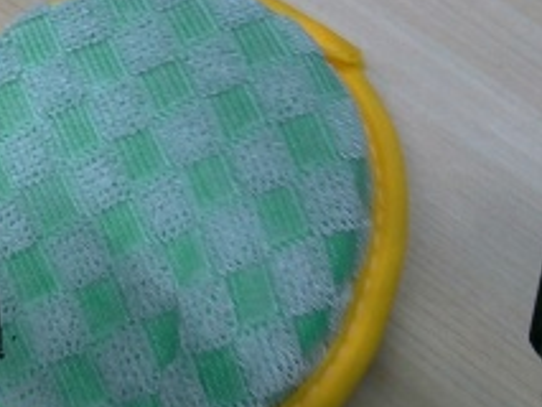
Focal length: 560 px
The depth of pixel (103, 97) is 0.114 meters.
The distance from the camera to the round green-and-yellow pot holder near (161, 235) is 0.109 meters.
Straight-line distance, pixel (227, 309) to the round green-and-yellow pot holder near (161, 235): 0.020 meters.
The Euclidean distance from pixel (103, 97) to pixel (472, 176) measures 0.091 meters.
